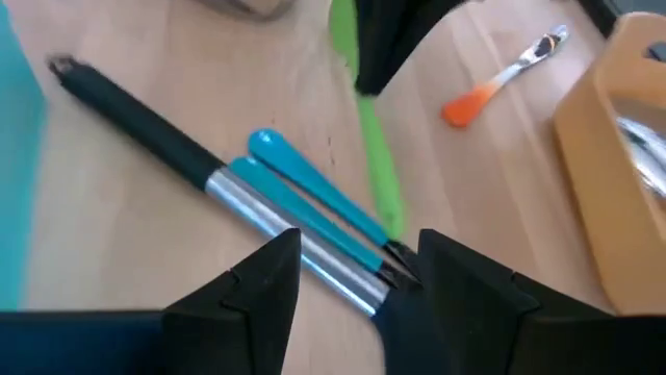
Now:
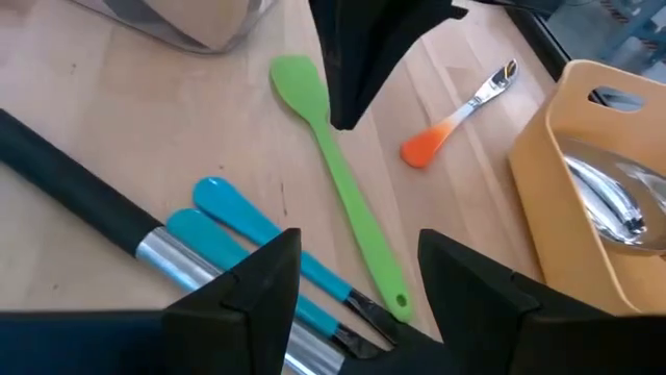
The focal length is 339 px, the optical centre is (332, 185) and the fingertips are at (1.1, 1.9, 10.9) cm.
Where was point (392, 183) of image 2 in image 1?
[433, 141]
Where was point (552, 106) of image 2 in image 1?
[602, 64]
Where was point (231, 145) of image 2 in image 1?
[282, 102]
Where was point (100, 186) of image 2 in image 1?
[173, 130]
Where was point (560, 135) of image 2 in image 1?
[611, 96]
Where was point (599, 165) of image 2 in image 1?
[658, 127]
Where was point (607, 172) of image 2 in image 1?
[663, 131]
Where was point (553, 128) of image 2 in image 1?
[604, 88]
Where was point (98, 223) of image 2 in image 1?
[172, 161]
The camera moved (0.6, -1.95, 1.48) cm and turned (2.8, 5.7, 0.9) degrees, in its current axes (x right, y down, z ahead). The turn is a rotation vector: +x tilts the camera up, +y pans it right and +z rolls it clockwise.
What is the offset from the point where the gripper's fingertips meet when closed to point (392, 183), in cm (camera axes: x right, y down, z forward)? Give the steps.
Same point in image 1: (433, 141)
Lens distortion: small
With the camera's turn undone = (433, 141) rotated by (-2.8, -5.7, -0.9) degrees = (396, 157)
Shift in y = 157 - 183 = -26 px
Pixels from centre = 157 - 185 = -28 px
Depth = (focal length * move down - pixels from centre * move ahead) / shift = (339 * (-1.95) - (-28) * 1.48) / (-26) = (-661.05 - (-41.44)) / (-26) = -619.61 / (-26) = 23.8 cm
Right of the camera = (x - centre x) * depth / focal length = (392 - 332) * 23.8 / 339 = 4.2 cm
Down from the camera = (y - centre y) * depth / focal length = (183 - 185) * 23.8 / 339 = -0.1 cm
Offset = (right, down, depth) - fingertips = (4.2, -0.1, 23.8) - (1.1, 1.9, 10.9) = (3.1, -2.0, 12.9) cm
If I closed now, would that point be between the fingertips? no
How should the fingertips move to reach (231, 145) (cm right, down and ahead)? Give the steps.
Same point in image 1: (282, 102)
Lens distortion: small
With the camera's turn undone = (282, 102) rotated by (-2.8, -5.7, -0.9) degrees = (246, 119)
Shift in y = 119 - 145 = -26 px
Pixels from centre = 119 - 185 = -66 px
Depth = (focal length * move down - pixels from centre * move ahead) / shift = (339 * (-1.95) - (-66) * 1.48) / (-26) = (-661.05 - (-97.68)) / (-26) = -563.37 / (-26) = 21.7 cm
Right of the camera = (x - centre x) * depth / focal length = (231 - 332) * 21.7 / 339 = -6.5 cm
Down from the camera = (y - centre y) * depth / focal length = (145 - 185) * 21.7 / 339 = -2.6 cm
Offset = (right, down, depth) - fingertips = (-6.5, -2.6, 21.7) - (1.1, 1.9, 10.9) = (-7.6, -4.5, 10.8) cm
If I closed now, would that point be between the fingertips? no
